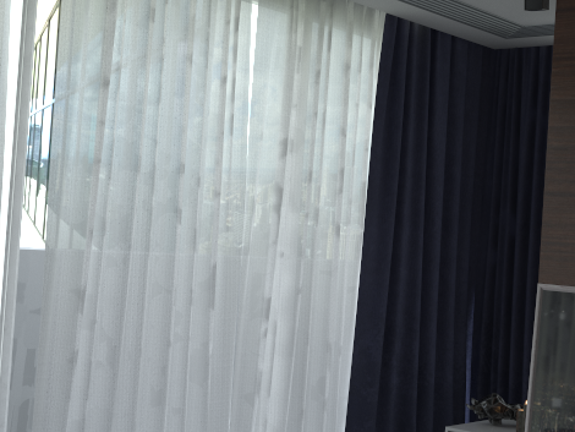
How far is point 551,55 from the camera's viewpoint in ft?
21.0

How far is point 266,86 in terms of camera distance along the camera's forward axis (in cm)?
513

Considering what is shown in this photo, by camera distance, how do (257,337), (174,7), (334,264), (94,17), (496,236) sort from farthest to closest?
(496,236)
(334,264)
(257,337)
(174,7)
(94,17)

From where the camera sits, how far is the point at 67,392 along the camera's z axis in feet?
14.0

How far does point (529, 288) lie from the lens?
6.31m

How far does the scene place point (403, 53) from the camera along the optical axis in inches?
231

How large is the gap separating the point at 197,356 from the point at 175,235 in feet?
1.93

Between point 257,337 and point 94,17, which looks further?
point 257,337

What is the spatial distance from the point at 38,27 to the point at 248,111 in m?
1.29

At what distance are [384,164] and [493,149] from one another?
1.03m

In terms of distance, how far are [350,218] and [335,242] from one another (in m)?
0.20

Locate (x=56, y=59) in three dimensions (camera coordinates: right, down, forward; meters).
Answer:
(-0.96, -0.65, 4.49)

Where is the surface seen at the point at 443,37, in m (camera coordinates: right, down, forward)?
(0.90, -1.03, 6.21)

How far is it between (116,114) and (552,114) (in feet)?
6.22

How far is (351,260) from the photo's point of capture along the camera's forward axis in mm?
5719

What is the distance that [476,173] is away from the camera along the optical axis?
6.59m

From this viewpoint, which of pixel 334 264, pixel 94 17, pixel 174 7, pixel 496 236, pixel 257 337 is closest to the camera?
pixel 94 17

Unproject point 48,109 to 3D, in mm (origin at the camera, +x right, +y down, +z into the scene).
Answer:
(-991, -441, 4464)

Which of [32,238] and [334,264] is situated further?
[334,264]

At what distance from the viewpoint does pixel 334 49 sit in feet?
18.2

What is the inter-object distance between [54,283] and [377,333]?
211 centimetres

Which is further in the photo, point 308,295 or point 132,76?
point 308,295

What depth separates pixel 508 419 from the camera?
515 cm
